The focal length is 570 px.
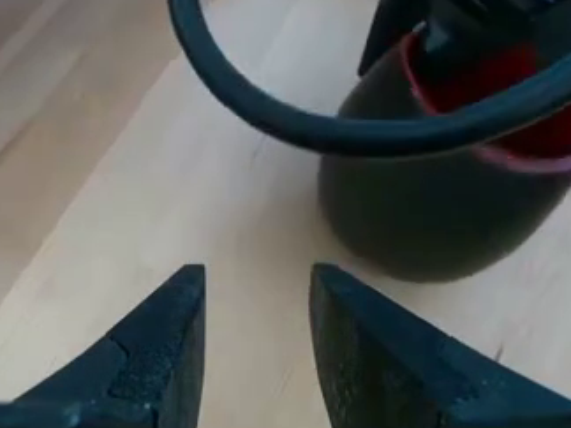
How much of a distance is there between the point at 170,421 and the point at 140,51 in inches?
12.27

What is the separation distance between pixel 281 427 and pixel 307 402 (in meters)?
0.018

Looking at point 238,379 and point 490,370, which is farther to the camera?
point 238,379

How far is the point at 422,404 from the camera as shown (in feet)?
0.215

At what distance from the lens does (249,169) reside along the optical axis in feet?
1.080

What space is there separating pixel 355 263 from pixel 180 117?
130 millimetres

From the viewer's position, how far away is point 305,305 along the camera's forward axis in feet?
1.008

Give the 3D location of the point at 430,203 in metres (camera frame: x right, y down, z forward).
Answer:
(0.056, -0.005, 0.236)

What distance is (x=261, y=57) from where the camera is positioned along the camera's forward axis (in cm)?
36.1

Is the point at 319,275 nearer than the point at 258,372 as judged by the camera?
Yes

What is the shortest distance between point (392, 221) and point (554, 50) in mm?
89

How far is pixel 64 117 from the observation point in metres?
0.313

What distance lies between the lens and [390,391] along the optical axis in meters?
0.074

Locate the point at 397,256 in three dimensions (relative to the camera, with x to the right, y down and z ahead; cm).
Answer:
(4.9, 1.9, 26.6)

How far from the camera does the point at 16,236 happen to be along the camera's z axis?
282 millimetres

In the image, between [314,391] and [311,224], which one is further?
[311,224]

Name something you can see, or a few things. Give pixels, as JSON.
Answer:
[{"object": "looping cable", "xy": [233, 73]}]

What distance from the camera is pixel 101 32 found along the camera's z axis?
341 mm
